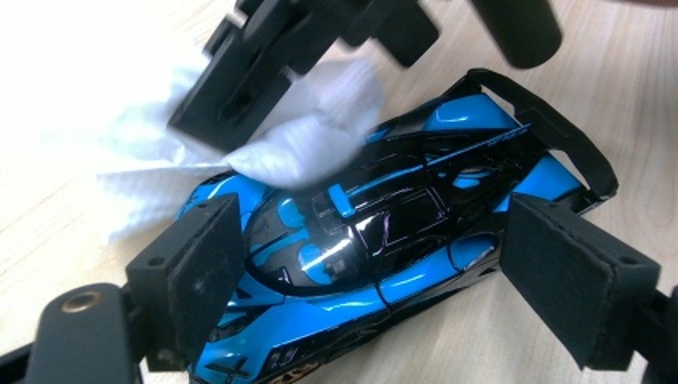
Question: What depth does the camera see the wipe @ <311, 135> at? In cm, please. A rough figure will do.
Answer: ~10 centimetres

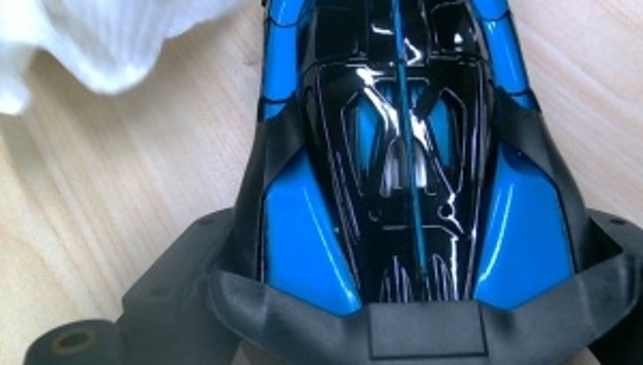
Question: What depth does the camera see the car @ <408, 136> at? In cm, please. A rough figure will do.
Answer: ~9 centimetres

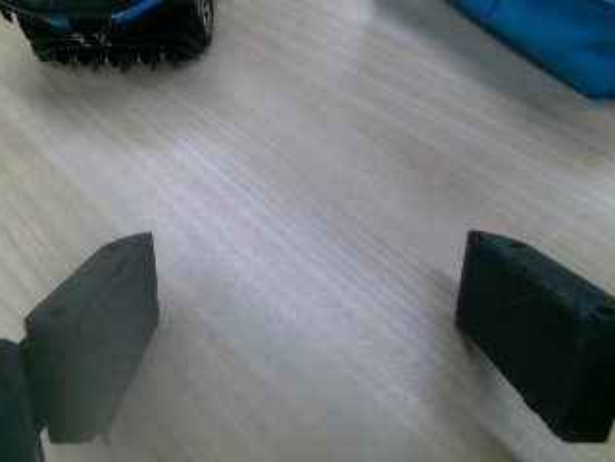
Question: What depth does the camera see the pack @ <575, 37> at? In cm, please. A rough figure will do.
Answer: ~13 centimetres

